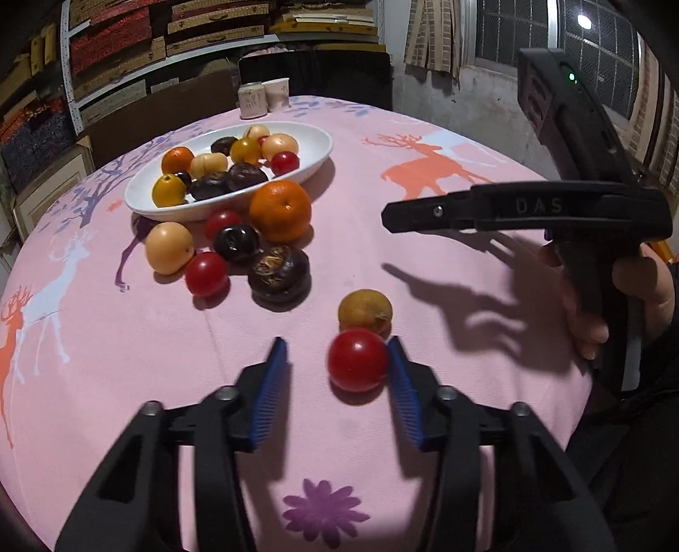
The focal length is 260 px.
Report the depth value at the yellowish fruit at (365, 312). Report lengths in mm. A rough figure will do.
127
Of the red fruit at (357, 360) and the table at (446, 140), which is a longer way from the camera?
table
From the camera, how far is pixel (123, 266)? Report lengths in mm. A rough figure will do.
187
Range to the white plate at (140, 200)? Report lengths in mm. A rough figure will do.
224
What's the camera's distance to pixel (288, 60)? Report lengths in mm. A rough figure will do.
2214
